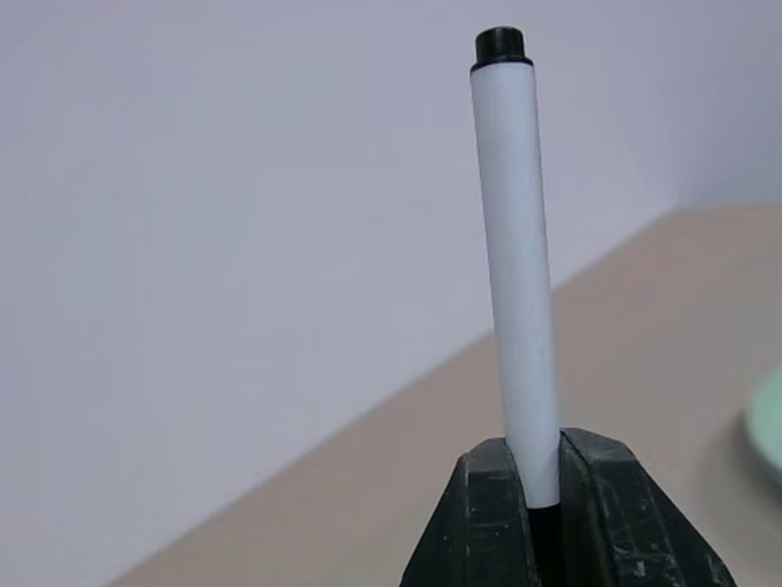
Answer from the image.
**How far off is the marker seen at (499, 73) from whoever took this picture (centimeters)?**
About 8.3 cm.

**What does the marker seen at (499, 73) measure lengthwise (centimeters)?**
About 6.5 cm.

